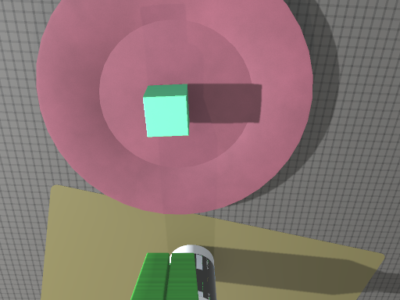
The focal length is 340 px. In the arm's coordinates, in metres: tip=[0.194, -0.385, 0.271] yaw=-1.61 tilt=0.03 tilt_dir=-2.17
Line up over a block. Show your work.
Block: pixel (166, 110)
Spot straight below the gripper: (187, 72)
Gap right in the image ≈ -0.019 m
Gap up in the image ≈ -0.024 m
Image right, in the arm's axes = (cos(yaw), sin(yaw)) = (cos(-1.61), sin(-1.61)) = (-0.039, -0.999)
Image up, in the arm's axes = (-sin(yaw), cos(yaw)) = (0.999, -0.039)
Move = gap right × image right + gap up × image up = -0.019 × (-0.039, -0.999) + (-0.024) × (0.999, -0.039) = (-0.023, 0.020) m
Goal = tip + move = (0.194, -0.385) + (-0.023, 0.020) = (0.171, -0.365) m
Distance to move = √((-0.023)² + 0.020²) = 0.030 m
Lined up already (within 0.02 m)? 0.030 ≥ 0.02, so no
